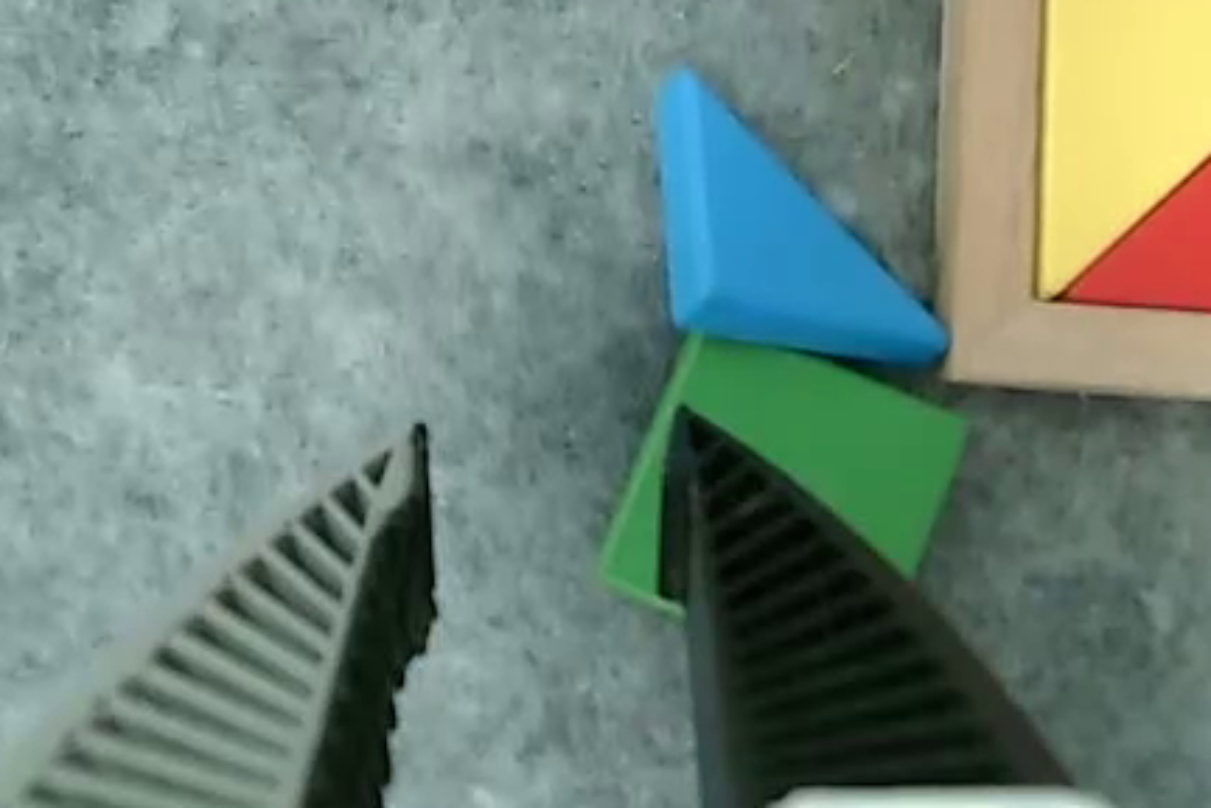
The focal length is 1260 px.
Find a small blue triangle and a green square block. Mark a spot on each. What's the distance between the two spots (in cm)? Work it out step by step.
Small blue triangle: pixel (763, 267), depth ~ 14.8 cm
Green square block: pixel (861, 444), depth ~ 15.1 cm
Difference across the image ~ 2.4 cm
Depth difference = 15.1 - 14.8 = 0.3 cm
Distance = sqrt(difference across the image**2 + depth difference**2) = sqrt(2.4**2 + 0.3**2) = 2.4 cm
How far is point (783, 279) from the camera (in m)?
0.148
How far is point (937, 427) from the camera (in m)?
0.151
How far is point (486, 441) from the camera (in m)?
0.162
